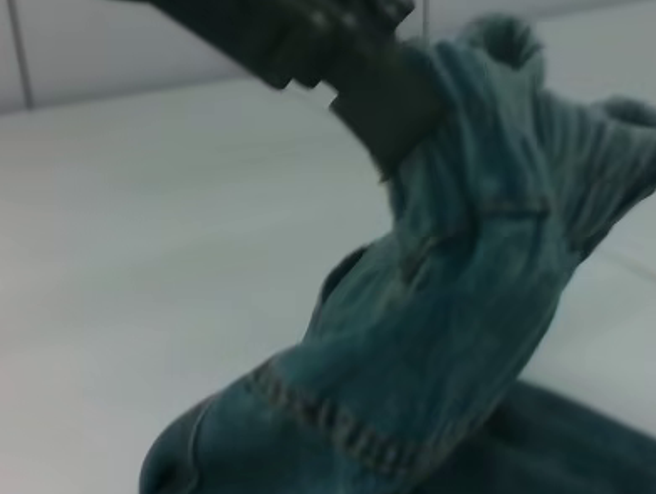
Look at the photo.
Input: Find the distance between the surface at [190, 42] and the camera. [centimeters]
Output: It's 90.5cm away.
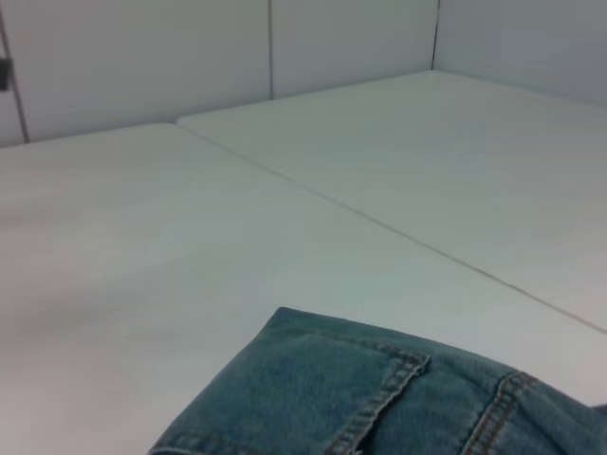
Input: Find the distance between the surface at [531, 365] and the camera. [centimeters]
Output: It's 37.3cm away.
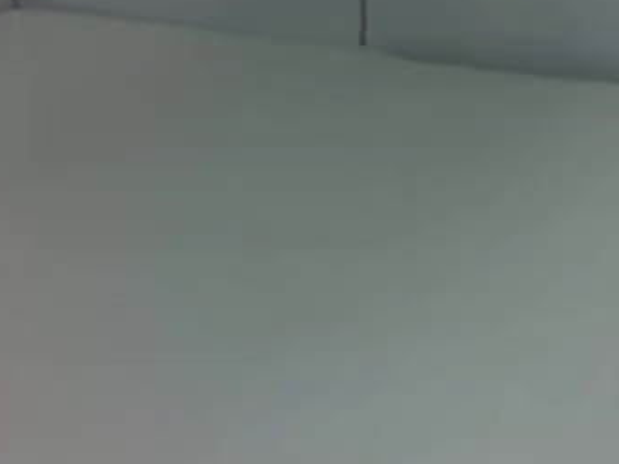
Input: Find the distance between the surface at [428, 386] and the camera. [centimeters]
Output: It's 50.0cm away.
